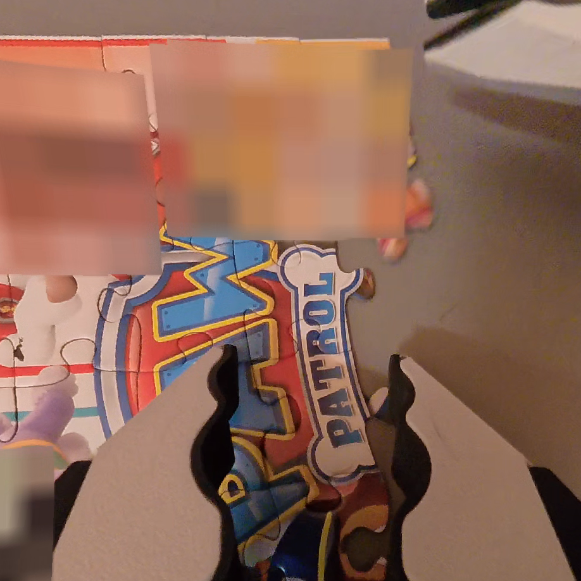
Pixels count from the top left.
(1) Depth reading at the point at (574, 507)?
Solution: The depth is 7.6 cm.
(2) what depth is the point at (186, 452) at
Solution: Estimated at 9.2 cm.
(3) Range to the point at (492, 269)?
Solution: Around 17.9 cm.
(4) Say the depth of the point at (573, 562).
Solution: That's 6.5 cm.
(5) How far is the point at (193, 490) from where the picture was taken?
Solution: Somewhere near 8.2 cm.
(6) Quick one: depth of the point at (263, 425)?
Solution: It's 14.7 cm away.
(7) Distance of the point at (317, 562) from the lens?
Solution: It's roughly 13.1 cm from the lens.
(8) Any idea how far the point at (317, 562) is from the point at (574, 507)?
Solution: 8.0 cm or so.
